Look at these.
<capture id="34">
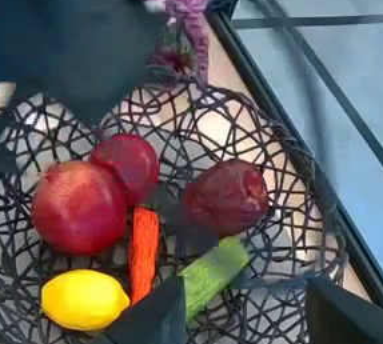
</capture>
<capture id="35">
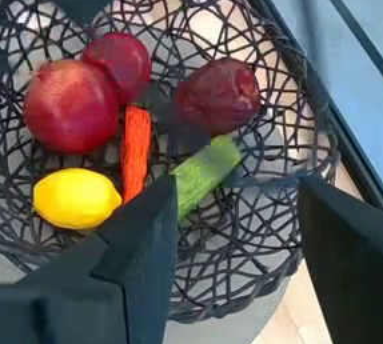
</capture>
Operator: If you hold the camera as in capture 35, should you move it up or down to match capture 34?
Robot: up
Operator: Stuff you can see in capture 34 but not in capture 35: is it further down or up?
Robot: up
